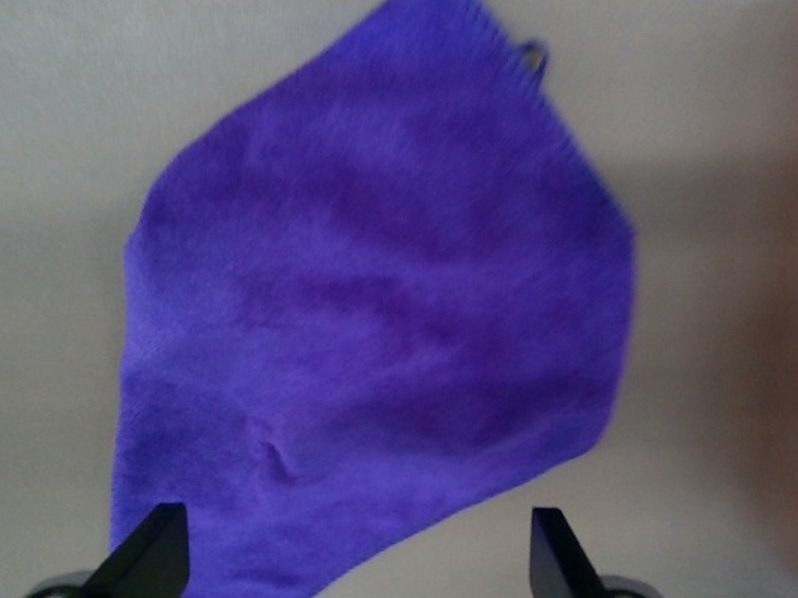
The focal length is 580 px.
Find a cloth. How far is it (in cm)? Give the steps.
Location: (371, 307)
Edges: (117, 430), (587, 165)
Size in pixels = √((587 − 117)² + (430 − 165)²) = 540 px
Actual size ≈ 21.7 cm
Depth = focal length × actual size / size in pixels = 580 × 21.7 / 540 = 23.3 cm
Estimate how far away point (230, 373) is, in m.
0.23
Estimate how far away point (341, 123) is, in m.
0.20
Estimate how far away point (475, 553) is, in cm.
26.9
